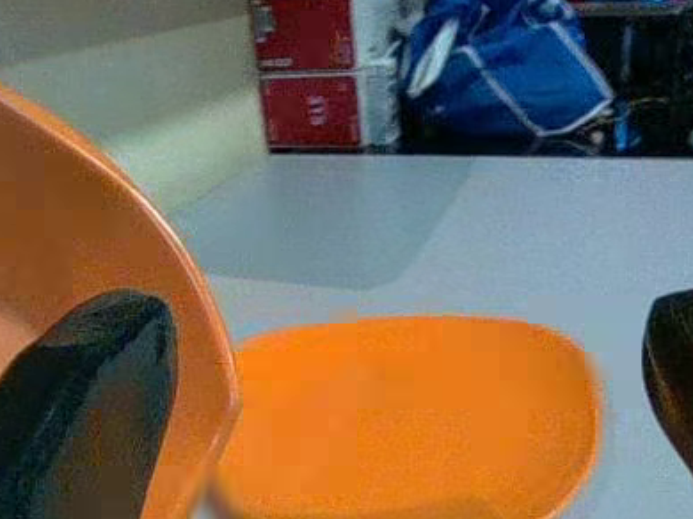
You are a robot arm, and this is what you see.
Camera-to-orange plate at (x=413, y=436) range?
about 37.7 centimeters
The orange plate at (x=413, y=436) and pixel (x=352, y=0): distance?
about 68.2 centimeters
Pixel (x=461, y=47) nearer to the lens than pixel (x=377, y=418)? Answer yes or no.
no
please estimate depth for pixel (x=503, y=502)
about 32.3 centimeters
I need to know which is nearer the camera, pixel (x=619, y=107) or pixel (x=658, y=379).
pixel (x=658, y=379)
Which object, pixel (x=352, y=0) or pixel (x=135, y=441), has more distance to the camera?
pixel (x=352, y=0)
